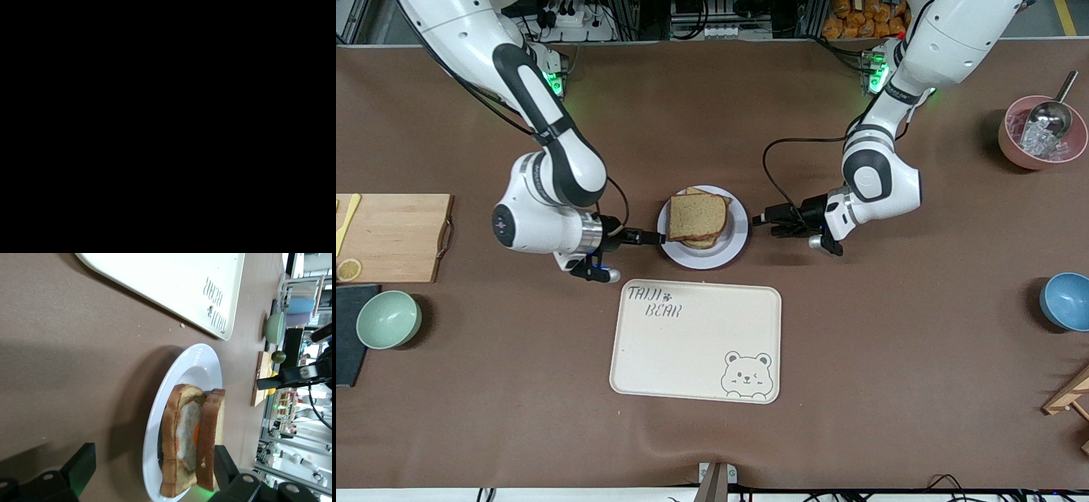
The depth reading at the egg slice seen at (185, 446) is 25.1 cm.
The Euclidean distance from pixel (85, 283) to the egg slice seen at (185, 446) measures 20.4 cm.
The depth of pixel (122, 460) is 21.8 cm.
